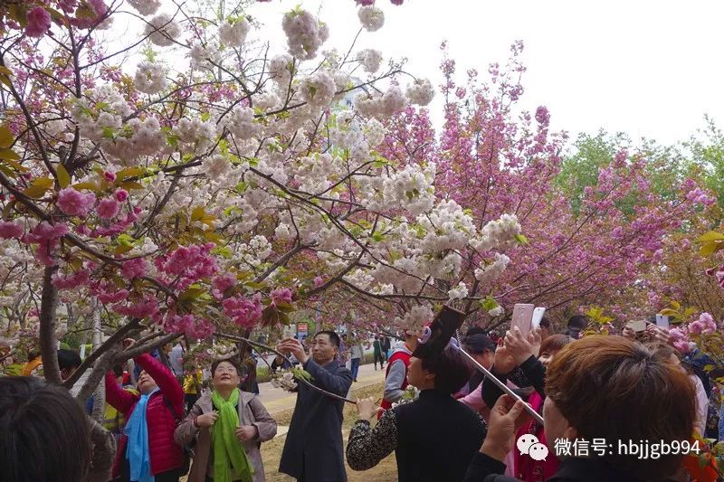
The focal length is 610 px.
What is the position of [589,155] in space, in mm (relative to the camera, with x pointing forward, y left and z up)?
(27453, -10278, 3882)

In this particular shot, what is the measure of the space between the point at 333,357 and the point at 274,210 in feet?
4.09

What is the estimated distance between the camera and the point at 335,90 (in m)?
3.27

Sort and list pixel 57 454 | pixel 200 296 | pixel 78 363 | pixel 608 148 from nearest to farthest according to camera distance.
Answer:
pixel 57 454
pixel 200 296
pixel 78 363
pixel 608 148

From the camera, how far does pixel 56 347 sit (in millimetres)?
2930

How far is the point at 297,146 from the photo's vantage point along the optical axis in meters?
4.64

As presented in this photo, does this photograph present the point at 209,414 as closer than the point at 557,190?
Yes

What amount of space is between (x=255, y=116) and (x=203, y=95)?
1.50m

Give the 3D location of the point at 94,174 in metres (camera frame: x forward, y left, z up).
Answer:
(2.65, 1.17, 0.29)

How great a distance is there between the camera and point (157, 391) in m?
4.52

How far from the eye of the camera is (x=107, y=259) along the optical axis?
2.34 m

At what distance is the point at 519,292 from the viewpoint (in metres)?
9.05

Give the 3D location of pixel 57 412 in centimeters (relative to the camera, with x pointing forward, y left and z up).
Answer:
(129, 64, -36)

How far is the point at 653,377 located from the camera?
1.50 metres

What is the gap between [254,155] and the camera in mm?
4059

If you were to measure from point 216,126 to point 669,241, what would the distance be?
8.33 metres

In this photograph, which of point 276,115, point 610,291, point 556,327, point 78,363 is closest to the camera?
point 276,115

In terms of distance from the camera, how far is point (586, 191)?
34.7 ft

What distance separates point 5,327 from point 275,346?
2.91m

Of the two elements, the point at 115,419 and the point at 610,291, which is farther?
the point at 610,291

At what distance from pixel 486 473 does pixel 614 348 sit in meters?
0.56

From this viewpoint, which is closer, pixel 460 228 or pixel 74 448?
pixel 74 448

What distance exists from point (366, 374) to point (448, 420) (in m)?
17.9
